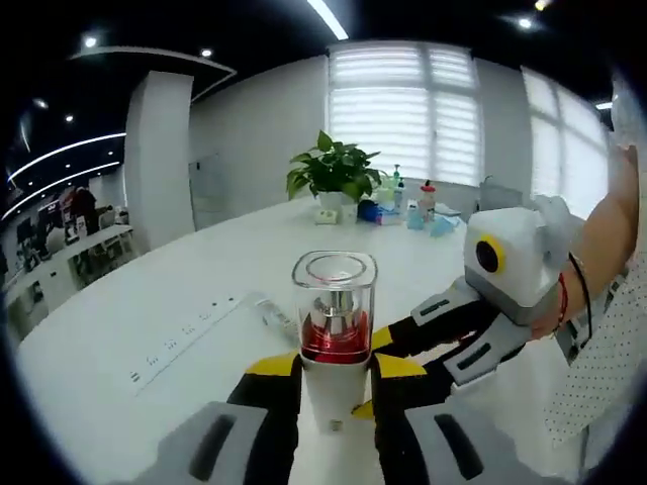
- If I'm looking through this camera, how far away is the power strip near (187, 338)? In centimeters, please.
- approx. 25.0 cm
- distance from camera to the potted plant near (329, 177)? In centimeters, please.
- approx. 80.1 cm
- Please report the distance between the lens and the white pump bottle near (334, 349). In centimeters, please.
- approx. 9.7 cm
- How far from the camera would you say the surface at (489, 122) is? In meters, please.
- approx. 1.415 m
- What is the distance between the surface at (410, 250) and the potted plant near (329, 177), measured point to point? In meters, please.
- approx. 0.437 m
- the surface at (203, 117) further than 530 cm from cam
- no
